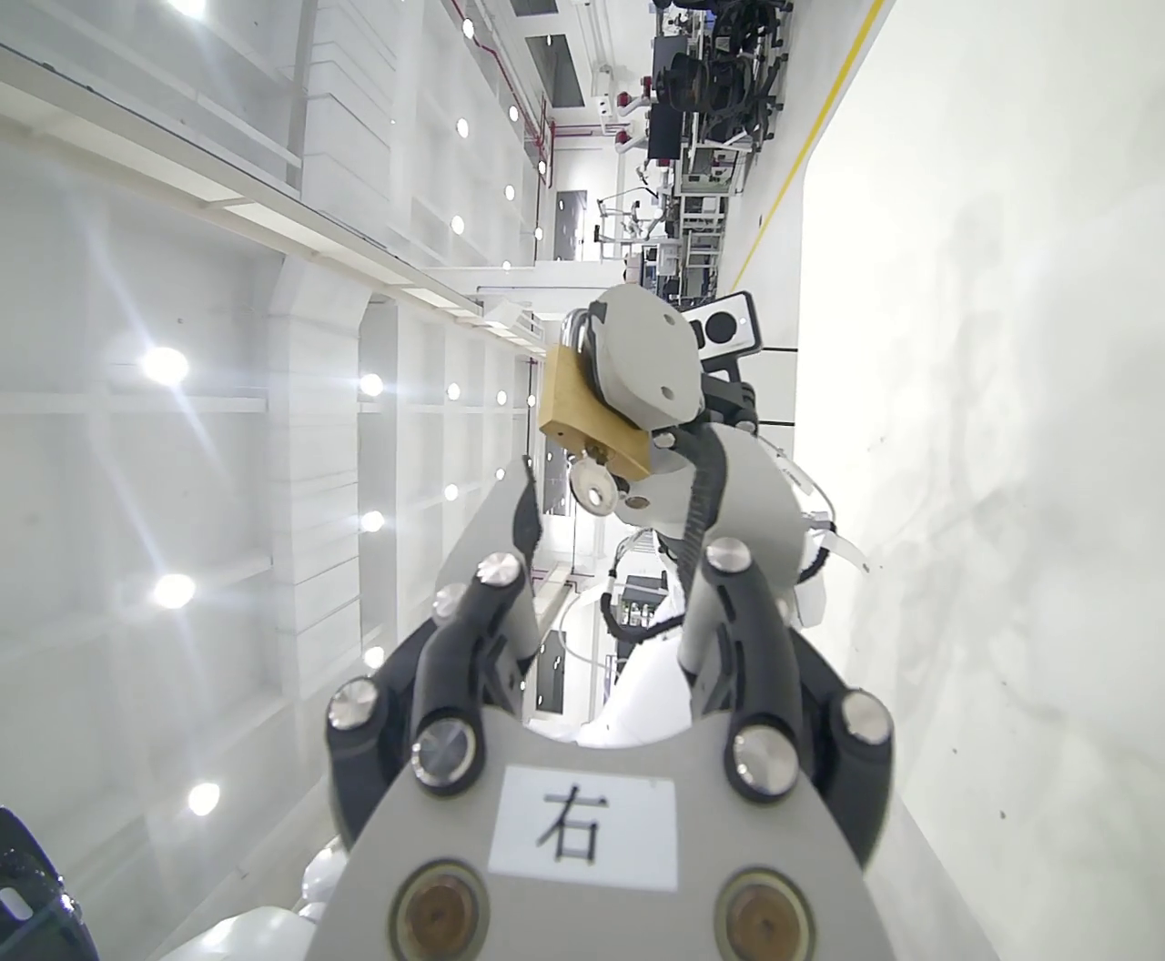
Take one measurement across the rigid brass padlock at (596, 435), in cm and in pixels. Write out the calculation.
Actual size ≈ 5.5 cm
Edges: (543, 373), (634, 480)
Size in pixels = √((634 − 543)² + (480 − 373)²) = 140 px
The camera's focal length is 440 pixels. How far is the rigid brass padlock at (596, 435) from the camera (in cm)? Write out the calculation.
Depth = focal length × actual size ÷ size in pixels = 440 × 5.5 ÷ 140 = 17.3 cm
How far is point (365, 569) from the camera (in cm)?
480.7
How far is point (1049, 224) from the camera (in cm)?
19.8
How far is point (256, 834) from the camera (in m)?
3.36
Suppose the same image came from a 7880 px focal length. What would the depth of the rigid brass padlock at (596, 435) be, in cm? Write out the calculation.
Depth = focal length × actual size ÷ size in pixels = 7880 × 5.5 ÷ 140 = 309.6 cm
